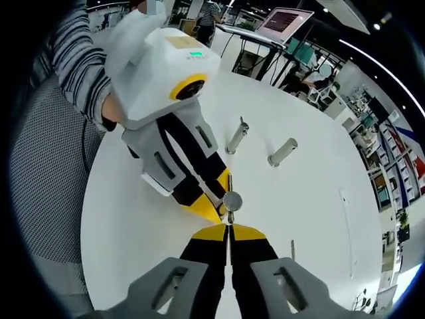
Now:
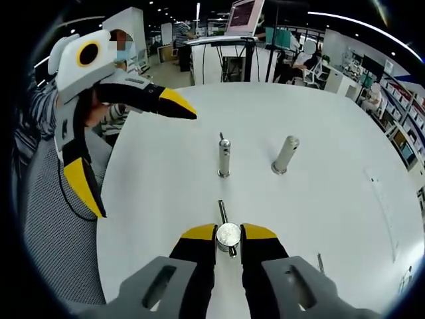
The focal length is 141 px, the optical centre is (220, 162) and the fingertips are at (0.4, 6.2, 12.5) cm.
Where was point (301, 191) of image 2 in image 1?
[286, 186]
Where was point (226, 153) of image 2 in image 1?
[244, 133]
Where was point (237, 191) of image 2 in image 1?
[238, 168]
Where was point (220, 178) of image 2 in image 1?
[226, 153]
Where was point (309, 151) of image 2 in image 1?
[301, 157]
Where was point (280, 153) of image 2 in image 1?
[279, 149]
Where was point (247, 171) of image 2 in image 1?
[248, 155]
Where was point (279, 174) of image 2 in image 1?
[272, 166]
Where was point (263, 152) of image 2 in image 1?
[263, 144]
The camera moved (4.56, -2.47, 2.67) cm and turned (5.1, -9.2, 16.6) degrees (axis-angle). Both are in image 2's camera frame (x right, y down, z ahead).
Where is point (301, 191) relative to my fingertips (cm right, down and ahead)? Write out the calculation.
In image 1: (286, 186)
Lens distortion: too large to triangulate
Estimated depth ~ 19.0 cm
Right of the camera ~ 12.5 cm
Down from the camera ~ 4.5 cm
From the fingertips = (right, down, depth) - fingertips = (12.5, 4.5, 19.0) - (0.4, 6.2, 12.5) = (12.1, -1.7, 6.5) cm
If I closed now, would that point be between the fingertips? no
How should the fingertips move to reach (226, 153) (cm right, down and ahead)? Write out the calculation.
In image 1: (244, 133)
Lens distortion: small
With the camera's turn undone = (244, 133) rotated by (-5.1, 9.2, -16.6) degrees = (259, 136)
Shift in x = 259 - 226 = 33 px
Pixels from centre = 259 - 220 = 39 px
Depth = (focal length * move right - pixels from centre * move ahead) / shift = (141 * 4.56 - 39 * 2.67) / 33 = (642.96 - 104.13) / 33 = 538.83 / 33 = 16.3 cm
Right of the camera = (x - centre x) * depth / focal length = (226 - 220) * 16.3 / 141 = 0.7 cm
Down from the camera = (y - centre y) * depth / focal length = (153 - 162) * 16.3 / 141 = -1.0 cm
From the fingertips = (right, down, depth) - fingertips = (0.7, -1.0, 16.3) - (0.4, 6.2, 12.5) = (0.3, -7.2, 3.8) cm
If I closed now, would that point be between the fingertips? no
